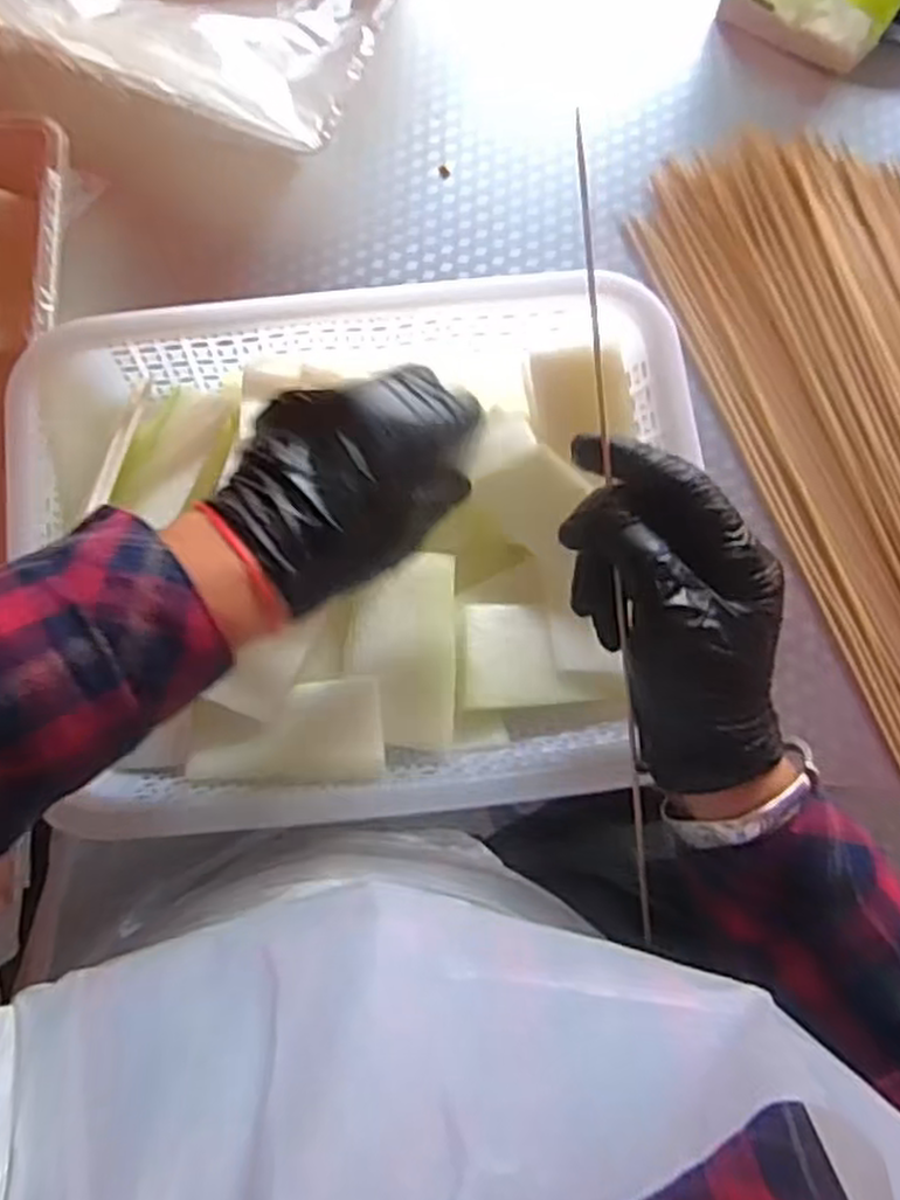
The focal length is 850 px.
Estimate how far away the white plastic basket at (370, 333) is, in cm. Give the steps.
Opposite edges: (6, 455), (703, 455)
Real size ≈ 34.3 cm
Size in the image = 703 − 6 = 697 px
Distance = focal length × real size ÷ size in the image = 850 × 34.3 ÷ 697 = 41.8 cm
